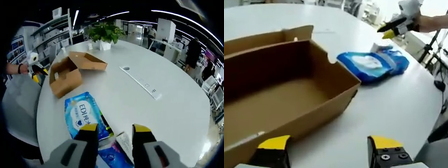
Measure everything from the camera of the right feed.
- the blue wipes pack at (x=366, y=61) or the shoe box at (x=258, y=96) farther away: The blue wipes pack.
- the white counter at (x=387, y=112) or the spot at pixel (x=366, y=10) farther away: The spot at pixel (x=366, y=10).
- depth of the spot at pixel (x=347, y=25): 74.0 centimeters.
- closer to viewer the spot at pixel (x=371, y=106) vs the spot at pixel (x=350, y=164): The spot at pixel (x=350, y=164).
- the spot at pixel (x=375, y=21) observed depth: 406.1 centimeters.
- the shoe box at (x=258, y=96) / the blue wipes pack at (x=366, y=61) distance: 30.3 centimeters.
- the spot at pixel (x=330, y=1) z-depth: 251.5 centimeters.
